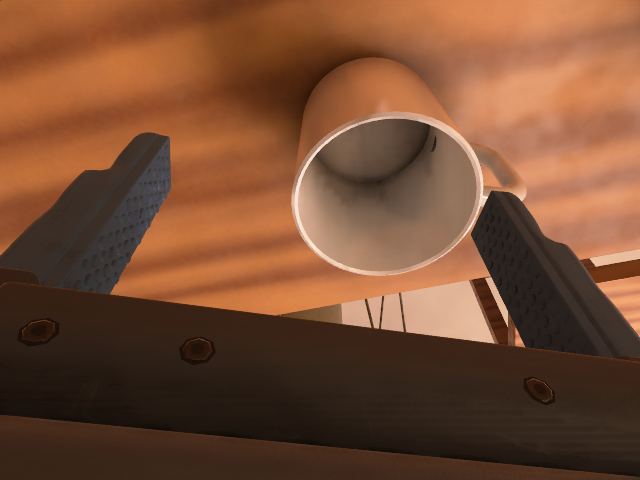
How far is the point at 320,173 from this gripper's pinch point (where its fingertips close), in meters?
0.134

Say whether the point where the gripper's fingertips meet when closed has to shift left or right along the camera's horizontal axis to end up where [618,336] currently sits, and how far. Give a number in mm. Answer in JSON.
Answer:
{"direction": "right", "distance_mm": 63}

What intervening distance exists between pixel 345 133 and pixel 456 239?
4.29 inches

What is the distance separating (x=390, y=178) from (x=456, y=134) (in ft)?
0.385

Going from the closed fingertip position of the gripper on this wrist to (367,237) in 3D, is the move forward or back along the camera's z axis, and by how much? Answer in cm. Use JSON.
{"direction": "forward", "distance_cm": 10.1}

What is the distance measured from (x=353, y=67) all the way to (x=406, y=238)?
101 millimetres

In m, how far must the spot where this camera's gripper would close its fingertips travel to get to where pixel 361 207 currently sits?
0.128

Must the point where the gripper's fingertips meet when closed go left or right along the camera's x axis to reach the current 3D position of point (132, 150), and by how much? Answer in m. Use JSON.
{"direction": "left", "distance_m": 0.059}

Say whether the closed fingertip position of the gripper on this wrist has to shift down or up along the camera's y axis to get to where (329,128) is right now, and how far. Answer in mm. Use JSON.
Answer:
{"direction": "up", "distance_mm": 30}

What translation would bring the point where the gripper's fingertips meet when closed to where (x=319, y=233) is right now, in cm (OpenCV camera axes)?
(-0.4, 1.5, 8.0)

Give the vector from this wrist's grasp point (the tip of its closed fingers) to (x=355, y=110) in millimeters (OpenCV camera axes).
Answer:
(11, -38, 36)

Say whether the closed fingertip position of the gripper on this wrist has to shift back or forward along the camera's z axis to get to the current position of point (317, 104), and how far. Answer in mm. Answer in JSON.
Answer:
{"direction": "forward", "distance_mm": 79}

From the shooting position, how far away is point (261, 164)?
30.2cm

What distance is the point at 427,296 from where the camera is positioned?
6.221ft

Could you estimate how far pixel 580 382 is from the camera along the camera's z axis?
0.220 feet

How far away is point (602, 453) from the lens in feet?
0.189

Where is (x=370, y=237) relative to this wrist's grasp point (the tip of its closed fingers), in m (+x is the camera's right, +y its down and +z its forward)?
(0.026, 0.017, 0.101)

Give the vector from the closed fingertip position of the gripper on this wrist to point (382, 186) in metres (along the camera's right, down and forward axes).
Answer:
(0.039, -0.019, 0.144)

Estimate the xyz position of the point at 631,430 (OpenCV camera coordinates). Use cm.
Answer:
(4.5, 2.7, 6.1)

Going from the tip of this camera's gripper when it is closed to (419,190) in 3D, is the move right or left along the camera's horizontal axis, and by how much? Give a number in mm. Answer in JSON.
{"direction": "right", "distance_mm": 58}
